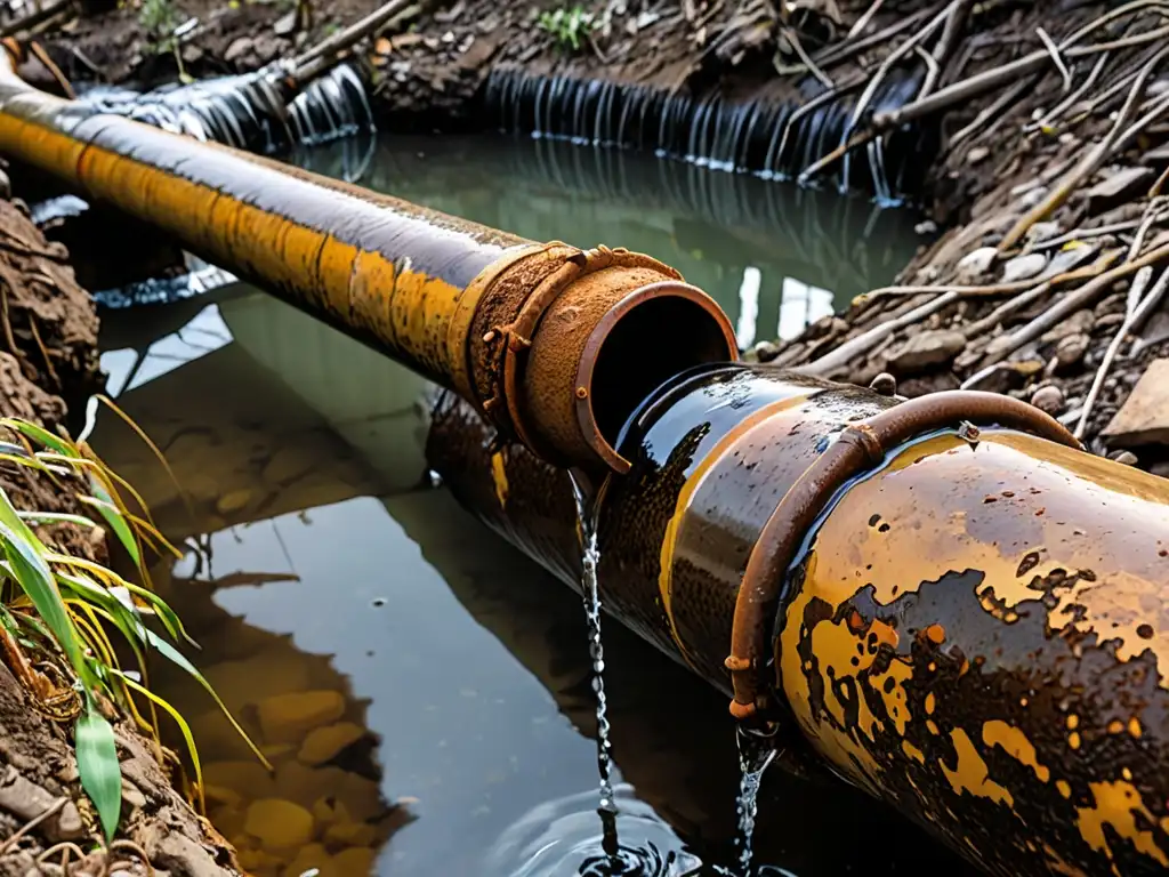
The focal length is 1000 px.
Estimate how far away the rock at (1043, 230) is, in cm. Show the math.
Edges: (1026, 237), (1059, 226)
Actual span ≈ 13.1 cm
Apparent span = sqrt((1059 - 1026)^2 + (237 - 226)^2) = 35 px
Distance = focal length * actual span / apparent span = 1000 * 13.1 / 35 = 374.3 cm
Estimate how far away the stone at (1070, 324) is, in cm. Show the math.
Edges: (1040, 337), (1094, 321)
Actual span ≈ 17.3 cm
Apparent span = sqrt((1094 - 1040)^2 + (337 - 321)^2) = 56 px
Distance = focal length * actual span / apparent span = 1000 * 17.3 / 56 = 308.9 cm
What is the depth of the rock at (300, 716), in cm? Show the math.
Edges: (260, 723), (345, 704)
Actual span ≈ 22.0 cm
Apparent span = sqrt((345 - 260)^2 + (723 - 704)^2) = 87 px
Distance = focal length * actual span / apparent span = 1000 * 22.0 / 87 = 252.9 cm
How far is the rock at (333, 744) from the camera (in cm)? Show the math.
Edges: (301, 762), (354, 722)
Actual span ≈ 16.0 cm
Apparent span = sqrt((354 - 301)^2 + (762 - 722)^2) = 66 px
Distance = focal length * actual span / apparent span = 1000 * 16.0 / 66 = 242.4 cm
